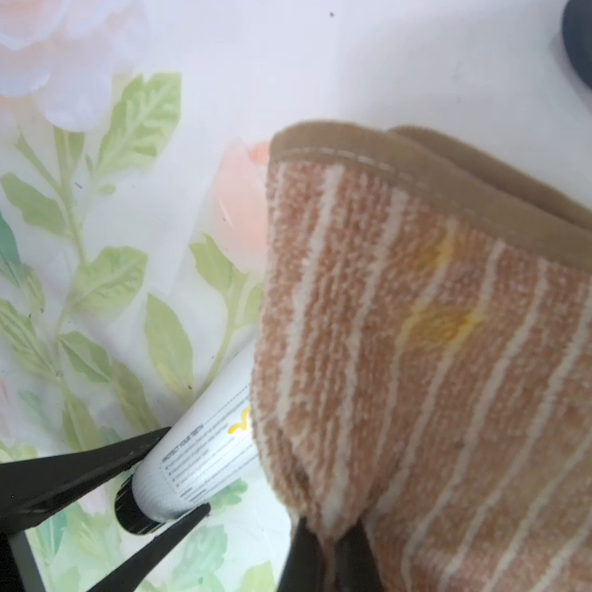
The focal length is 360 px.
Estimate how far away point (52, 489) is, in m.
0.145
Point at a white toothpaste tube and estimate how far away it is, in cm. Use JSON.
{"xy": [206, 451], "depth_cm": 15.8}
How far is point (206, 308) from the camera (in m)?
0.167
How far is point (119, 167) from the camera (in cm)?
16.4
